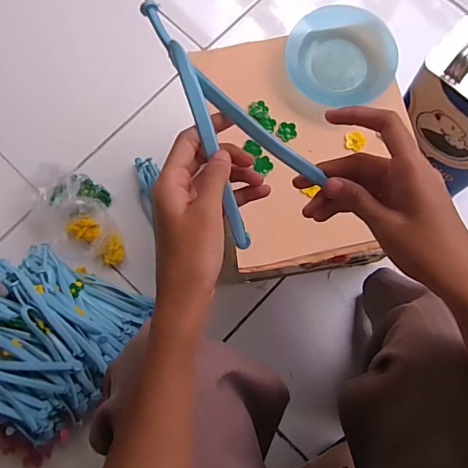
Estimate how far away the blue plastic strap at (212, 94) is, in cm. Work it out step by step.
Edges: (143, 0), (324, 184)
Physical size ≈ 18.0 cm
Apparent size = sqrt((324 - 143)^2 + (184 - 0)^2) = 258 px
Focal length ≈ 430 px
Depth = focal length * physical size / apparent size = 430 * 18.0 / 258 = 30.0 cm
